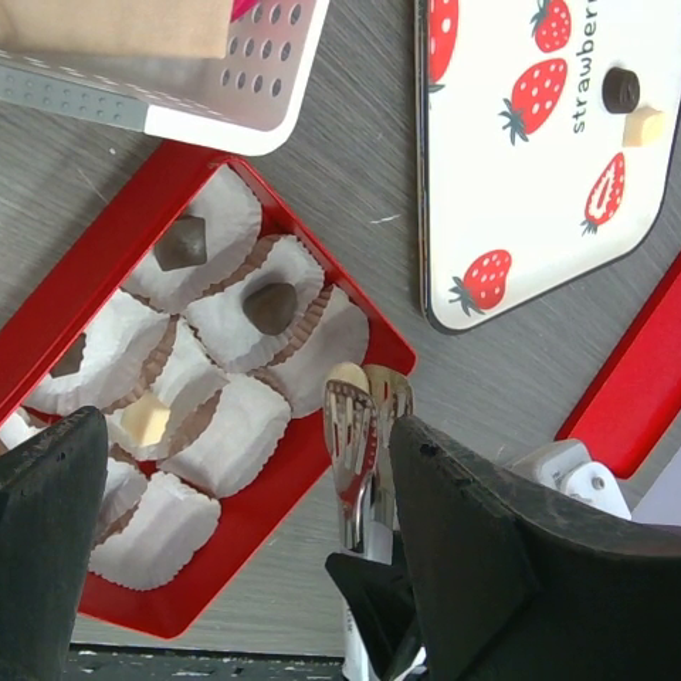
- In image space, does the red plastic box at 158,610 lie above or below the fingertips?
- Below
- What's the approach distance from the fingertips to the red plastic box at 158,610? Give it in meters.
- 0.044 meters
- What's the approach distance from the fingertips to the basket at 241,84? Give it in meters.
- 0.193 meters
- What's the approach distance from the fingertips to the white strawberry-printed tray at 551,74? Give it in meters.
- 0.335 meters
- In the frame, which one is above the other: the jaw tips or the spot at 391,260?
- The spot at 391,260
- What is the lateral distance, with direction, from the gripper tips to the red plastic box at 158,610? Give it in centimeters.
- Left 6.3 centimeters
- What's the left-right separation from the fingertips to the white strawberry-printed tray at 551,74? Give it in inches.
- Right 8.2 inches
